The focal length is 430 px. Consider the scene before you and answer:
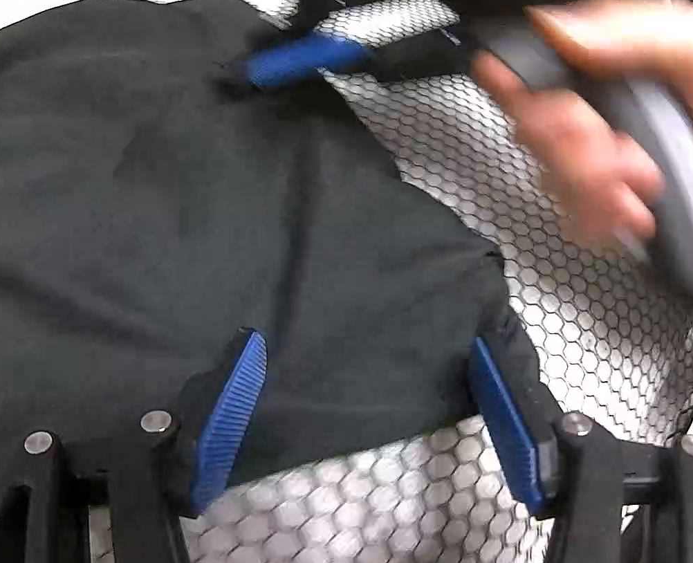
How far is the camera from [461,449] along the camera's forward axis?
148 mm

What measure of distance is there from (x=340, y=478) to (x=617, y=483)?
0.314ft

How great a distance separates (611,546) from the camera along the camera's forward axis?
4.7 centimetres

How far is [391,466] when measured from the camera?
0.14 meters

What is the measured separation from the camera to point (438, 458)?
0.14 meters

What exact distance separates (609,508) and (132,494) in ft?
0.26

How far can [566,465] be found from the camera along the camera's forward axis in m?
0.07

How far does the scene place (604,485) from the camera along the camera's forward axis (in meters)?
0.06

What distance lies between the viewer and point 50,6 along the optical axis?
27.6 cm

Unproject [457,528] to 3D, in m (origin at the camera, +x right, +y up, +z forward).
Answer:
(0.038, -0.090, 0.132)

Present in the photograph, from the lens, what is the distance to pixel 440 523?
5.19 inches

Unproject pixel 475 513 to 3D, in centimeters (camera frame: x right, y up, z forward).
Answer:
(4.6, -8.7, 13.5)

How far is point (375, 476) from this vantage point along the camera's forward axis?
13.7cm

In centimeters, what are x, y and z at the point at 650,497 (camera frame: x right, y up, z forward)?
(5.6, -4.3, 5.8)
